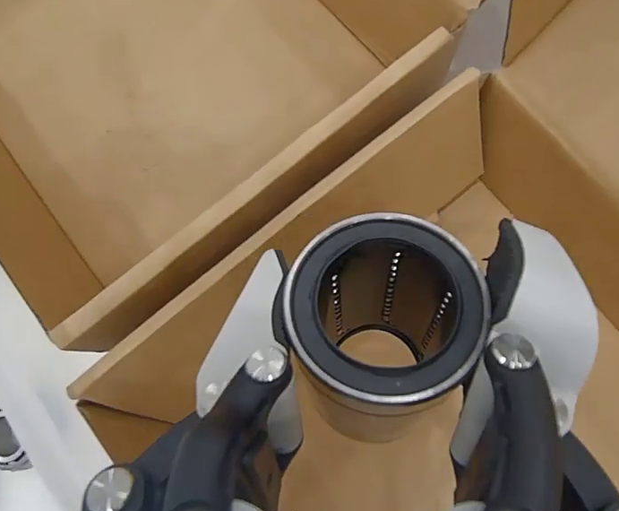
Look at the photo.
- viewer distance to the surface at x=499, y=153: 8 in.
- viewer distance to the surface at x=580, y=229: 7 in.
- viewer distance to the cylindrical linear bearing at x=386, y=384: 4 in.
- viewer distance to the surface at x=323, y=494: 8 in.
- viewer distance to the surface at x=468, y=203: 9 in.
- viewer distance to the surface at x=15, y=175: 10 in.
